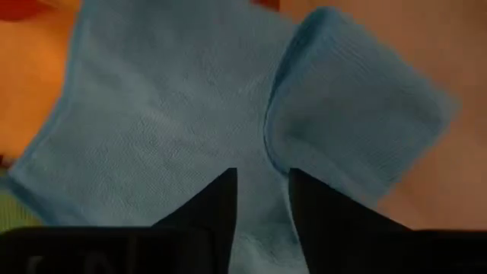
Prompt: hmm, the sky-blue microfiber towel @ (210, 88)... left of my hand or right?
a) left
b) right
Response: a

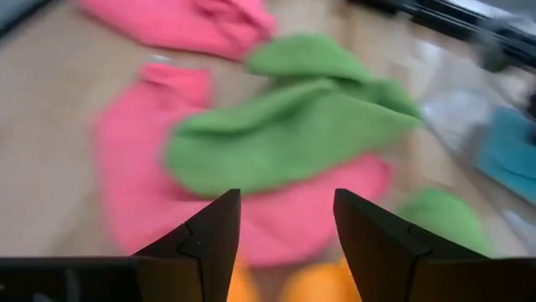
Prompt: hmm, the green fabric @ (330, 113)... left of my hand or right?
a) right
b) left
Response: a

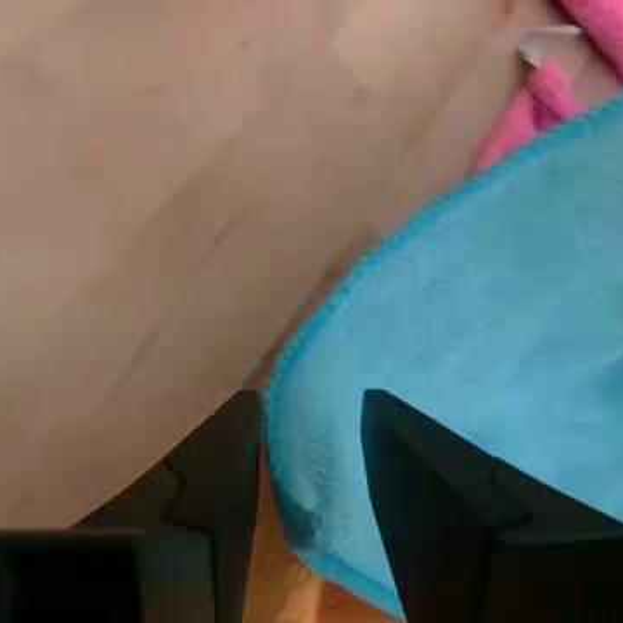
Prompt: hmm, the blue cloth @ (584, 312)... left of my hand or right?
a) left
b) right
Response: b

